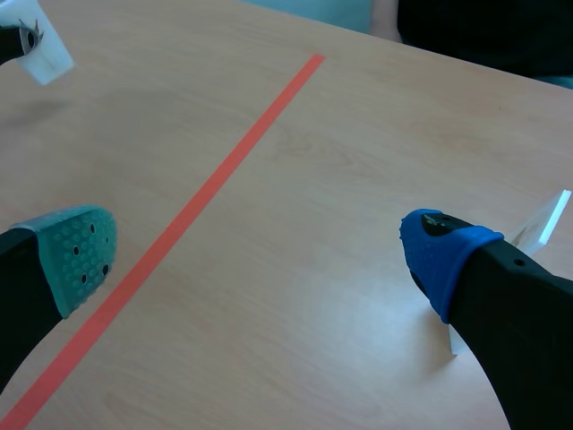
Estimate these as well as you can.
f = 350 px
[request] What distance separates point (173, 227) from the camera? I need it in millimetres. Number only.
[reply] 389
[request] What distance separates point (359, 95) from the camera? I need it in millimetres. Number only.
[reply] 518
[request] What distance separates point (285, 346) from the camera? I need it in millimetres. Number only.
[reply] 330
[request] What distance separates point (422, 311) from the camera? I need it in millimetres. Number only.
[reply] 352
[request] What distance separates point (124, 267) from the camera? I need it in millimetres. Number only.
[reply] 362
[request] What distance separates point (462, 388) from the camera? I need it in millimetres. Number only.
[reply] 317
